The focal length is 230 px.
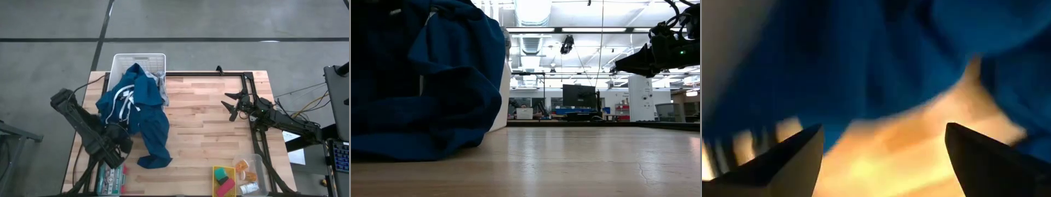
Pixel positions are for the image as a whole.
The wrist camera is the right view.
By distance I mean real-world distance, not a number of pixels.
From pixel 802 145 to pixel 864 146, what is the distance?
180 millimetres

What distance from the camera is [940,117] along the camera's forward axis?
0.250 metres

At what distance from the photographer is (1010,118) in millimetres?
247

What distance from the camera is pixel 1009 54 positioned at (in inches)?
9.78

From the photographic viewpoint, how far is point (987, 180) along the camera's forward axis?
0.079 m

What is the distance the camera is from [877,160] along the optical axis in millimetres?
253

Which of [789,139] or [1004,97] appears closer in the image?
[789,139]

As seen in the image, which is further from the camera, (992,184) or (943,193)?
(943,193)

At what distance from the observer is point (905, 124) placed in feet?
0.830

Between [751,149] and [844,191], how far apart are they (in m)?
0.112

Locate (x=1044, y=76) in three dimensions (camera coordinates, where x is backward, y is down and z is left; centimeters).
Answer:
(-24.3, -2.3, -17.3)

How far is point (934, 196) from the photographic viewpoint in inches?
9.78

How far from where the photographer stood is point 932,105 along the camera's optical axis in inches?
9.86

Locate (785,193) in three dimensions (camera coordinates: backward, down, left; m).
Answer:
(-0.067, 0.028, 0.027)

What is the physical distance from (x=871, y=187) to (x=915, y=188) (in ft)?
0.152

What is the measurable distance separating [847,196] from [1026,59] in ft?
0.789

